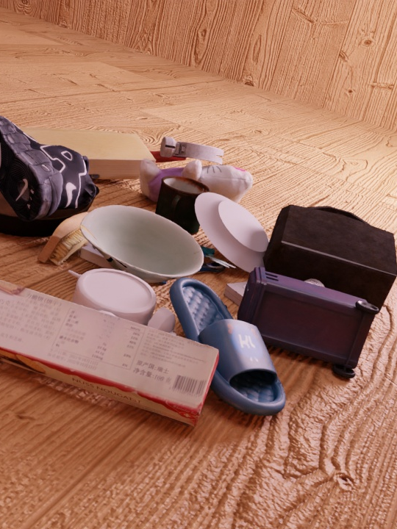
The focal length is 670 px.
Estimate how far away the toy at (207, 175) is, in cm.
126.0
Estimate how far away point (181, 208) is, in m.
1.107
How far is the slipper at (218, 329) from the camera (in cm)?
77.5
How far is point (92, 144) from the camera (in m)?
1.327
